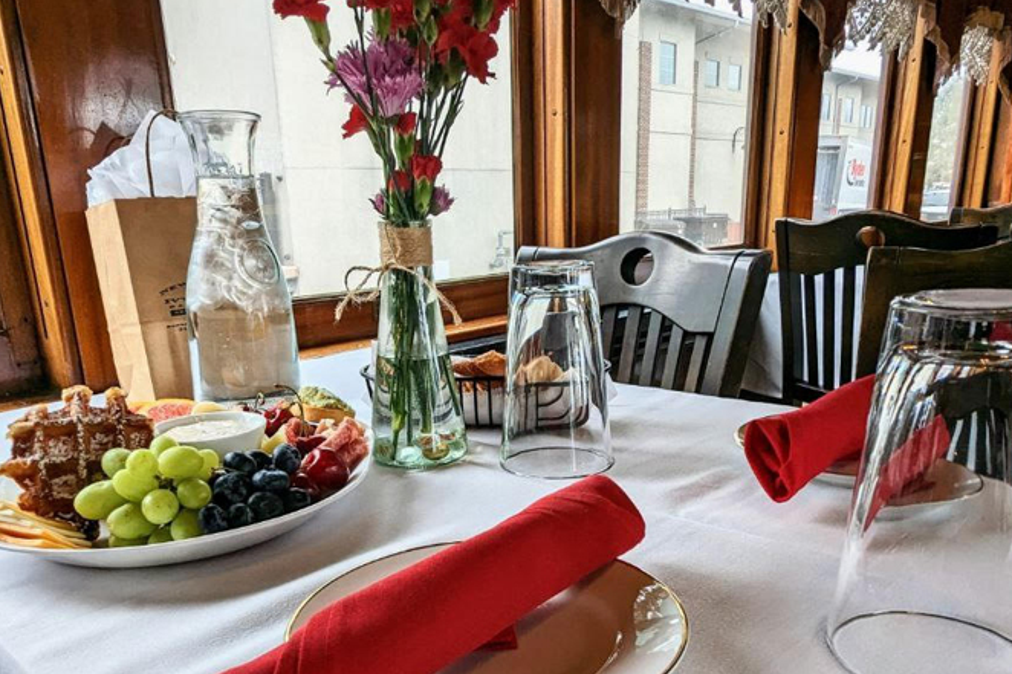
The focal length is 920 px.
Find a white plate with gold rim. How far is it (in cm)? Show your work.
Position in the image: (544, 661)
Opposite edges: (285, 636), (685, 642)
Size in pixels = √((685 - 285)² + (642 - 636)²) = 400 px
Actual size ≈ 16.7 cm
Distance = focal length × actual size / size in pixels = 920 × 16.7 / 400 = 38.4 cm
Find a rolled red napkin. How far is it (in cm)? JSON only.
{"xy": [402, 631], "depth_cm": 36.3}
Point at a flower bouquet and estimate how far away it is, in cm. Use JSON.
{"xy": [407, 141], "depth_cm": 59.8}
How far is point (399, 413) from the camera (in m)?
0.668
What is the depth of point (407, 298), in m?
0.644
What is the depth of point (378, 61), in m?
0.559
